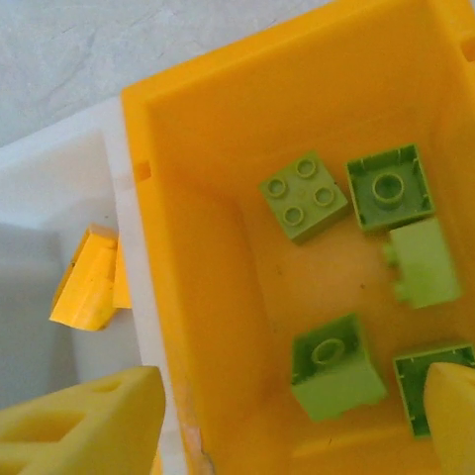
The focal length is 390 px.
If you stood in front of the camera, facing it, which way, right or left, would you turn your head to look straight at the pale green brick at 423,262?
left
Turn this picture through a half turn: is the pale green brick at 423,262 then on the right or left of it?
left
